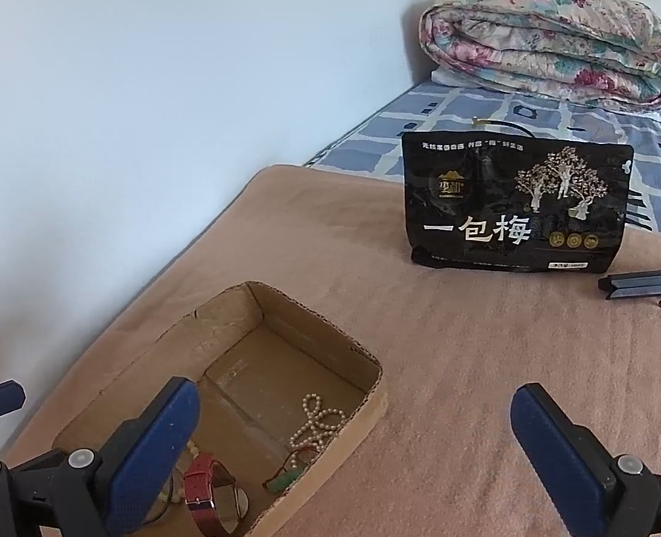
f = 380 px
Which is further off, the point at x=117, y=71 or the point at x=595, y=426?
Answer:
The point at x=117, y=71
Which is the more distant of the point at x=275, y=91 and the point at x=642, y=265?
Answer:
The point at x=275, y=91
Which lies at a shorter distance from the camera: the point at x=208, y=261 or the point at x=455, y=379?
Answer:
The point at x=455, y=379
